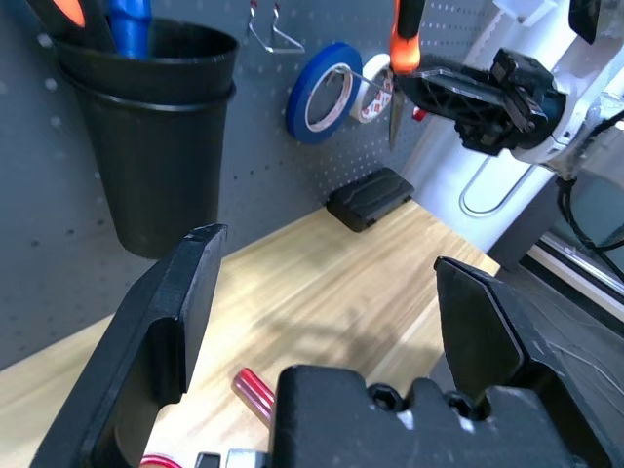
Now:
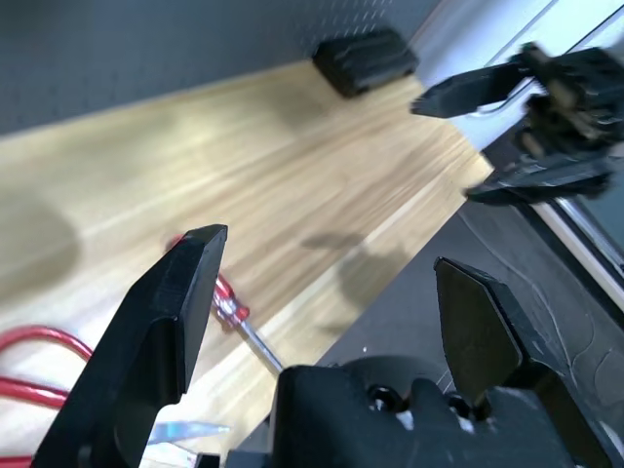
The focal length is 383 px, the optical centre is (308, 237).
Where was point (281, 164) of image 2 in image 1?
[313, 297]
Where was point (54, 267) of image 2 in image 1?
hidden
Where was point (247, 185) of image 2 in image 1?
[288, 319]
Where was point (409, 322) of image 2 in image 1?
hidden
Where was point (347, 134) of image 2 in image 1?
[363, 261]
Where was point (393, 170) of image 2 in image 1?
[407, 284]
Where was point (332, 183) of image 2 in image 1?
[357, 305]
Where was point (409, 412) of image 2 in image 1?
on the gripper
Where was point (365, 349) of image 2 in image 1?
hidden
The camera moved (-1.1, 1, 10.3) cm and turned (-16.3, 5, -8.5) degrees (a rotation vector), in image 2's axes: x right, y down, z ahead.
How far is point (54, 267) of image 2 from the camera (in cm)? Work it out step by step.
In image 1: hidden, so can't triangulate
Estimated depth ~ 27.7 cm
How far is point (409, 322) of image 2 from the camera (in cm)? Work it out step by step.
In image 1: hidden, so can't triangulate
Estimated depth ~ 118.8 cm
